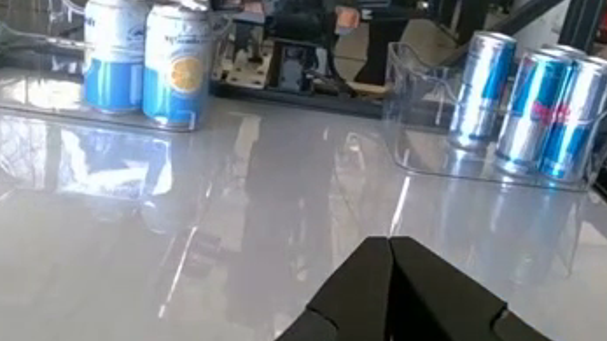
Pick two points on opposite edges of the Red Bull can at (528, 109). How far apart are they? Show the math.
Real size ≈ 5.1 cm
Endpoints: (510, 104), (553, 118)
Apparent size = √((553 - 510)² + (118 - 104)²) = 45 px
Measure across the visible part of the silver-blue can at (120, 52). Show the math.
Real size ≈ 5.9 cm
Endpoints: (86, 52), (142, 52)
Apparent size = 142 - 86 = 56 px
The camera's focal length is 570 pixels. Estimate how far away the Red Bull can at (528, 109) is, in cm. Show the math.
Distance = focal length · real size / apparent size = 570 · 5.1 / 45 = 64.6 cm
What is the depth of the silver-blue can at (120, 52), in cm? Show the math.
Distance = focal length · real size / apparent size = 570 · 5.9 / 56 = 60.1 cm
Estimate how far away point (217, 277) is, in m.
0.38
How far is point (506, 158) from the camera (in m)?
0.69
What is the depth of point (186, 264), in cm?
38.3
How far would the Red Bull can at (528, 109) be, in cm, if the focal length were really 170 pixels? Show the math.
Distance = focal length · real size / apparent size = 170 · 5.1 / 45 = 19.3 cm
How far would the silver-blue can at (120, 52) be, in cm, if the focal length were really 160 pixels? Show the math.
Distance = focal length · real size / apparent size = 160 · 5.9 / 56 = 16.9 cm
